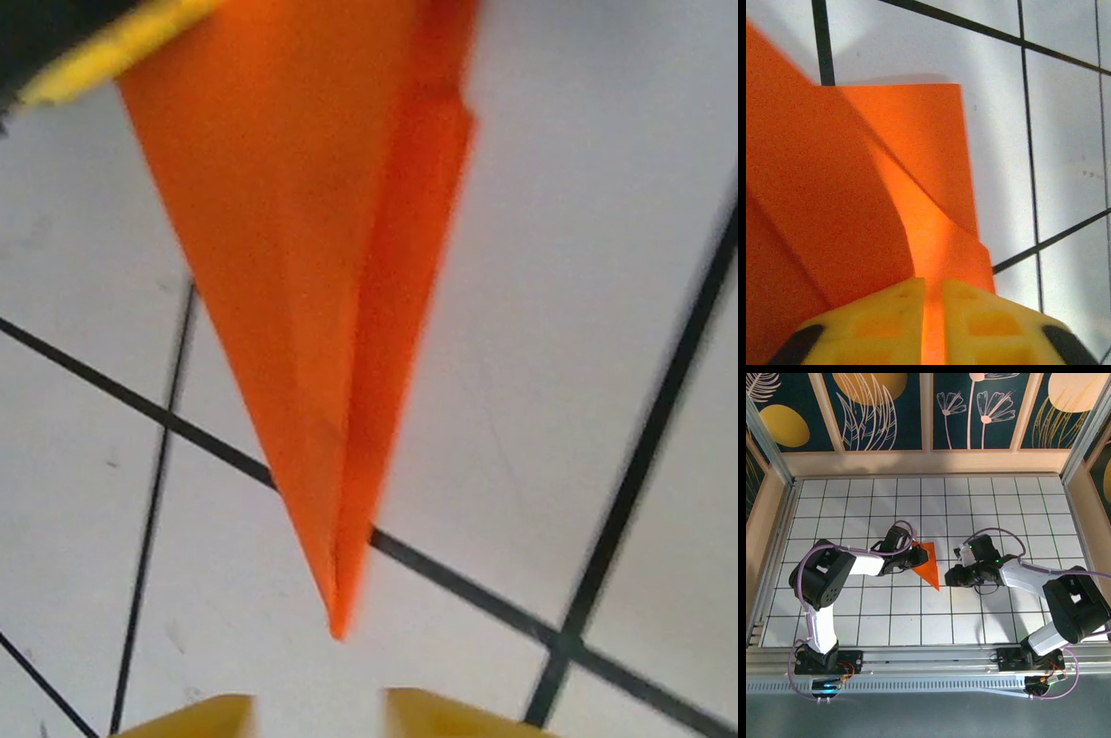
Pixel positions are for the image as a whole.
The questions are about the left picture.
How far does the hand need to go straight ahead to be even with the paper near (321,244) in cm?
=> 7.0
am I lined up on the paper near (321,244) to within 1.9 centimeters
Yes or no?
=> No
